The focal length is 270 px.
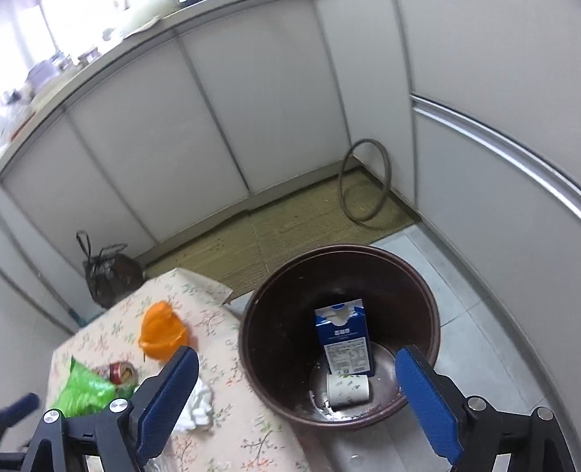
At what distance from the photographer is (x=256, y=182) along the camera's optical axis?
0.945 m

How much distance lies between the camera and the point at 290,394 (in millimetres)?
369

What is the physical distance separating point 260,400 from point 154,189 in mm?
773

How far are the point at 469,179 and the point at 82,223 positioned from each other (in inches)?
45.25

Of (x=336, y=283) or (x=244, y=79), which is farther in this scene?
(x=244, y=79)

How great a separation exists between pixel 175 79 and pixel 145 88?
0.091 m

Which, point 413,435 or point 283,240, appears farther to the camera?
point 283,240

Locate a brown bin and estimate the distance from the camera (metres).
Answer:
(287, 318), 0.432 metres

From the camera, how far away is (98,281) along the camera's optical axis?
737mm

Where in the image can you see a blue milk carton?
(342,340)

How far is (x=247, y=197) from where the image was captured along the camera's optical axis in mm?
969

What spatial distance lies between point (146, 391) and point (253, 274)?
0.743m

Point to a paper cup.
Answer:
(347, 390)

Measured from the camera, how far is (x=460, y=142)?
40.4 centimetres

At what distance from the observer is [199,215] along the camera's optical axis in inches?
37.22

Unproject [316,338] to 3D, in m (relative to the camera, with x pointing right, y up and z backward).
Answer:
(0.049, -0.197, -0.496)

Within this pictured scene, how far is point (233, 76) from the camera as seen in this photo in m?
0.695

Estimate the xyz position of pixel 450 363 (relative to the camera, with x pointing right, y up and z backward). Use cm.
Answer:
(34.2, -25.9, -45.5)

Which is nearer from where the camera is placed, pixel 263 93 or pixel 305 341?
pixel 305 341

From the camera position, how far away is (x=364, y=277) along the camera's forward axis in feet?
1.370
